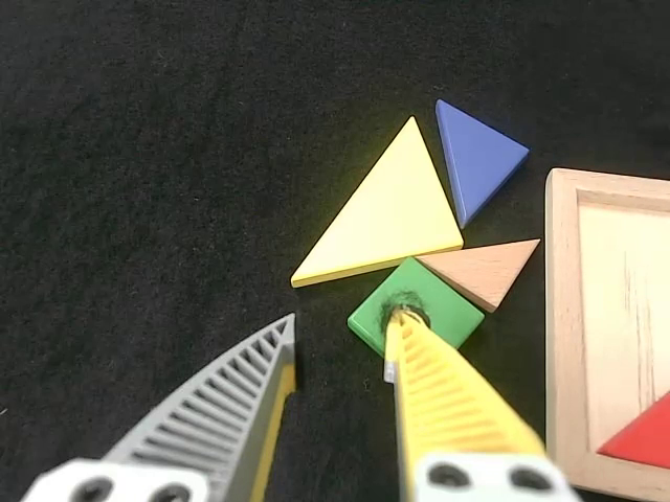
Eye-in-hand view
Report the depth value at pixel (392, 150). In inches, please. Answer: Estimated at 8.0 inches.
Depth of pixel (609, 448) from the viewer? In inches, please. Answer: Its depth is about 5.9 inches.
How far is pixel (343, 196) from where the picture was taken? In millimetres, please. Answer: Around 202 millimetres.
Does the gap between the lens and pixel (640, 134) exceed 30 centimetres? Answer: No.
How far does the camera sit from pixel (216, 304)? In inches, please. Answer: Looks like 7.2 inches.
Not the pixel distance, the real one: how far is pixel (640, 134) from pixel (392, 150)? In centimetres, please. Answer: Approximately 11.0 centimetres.
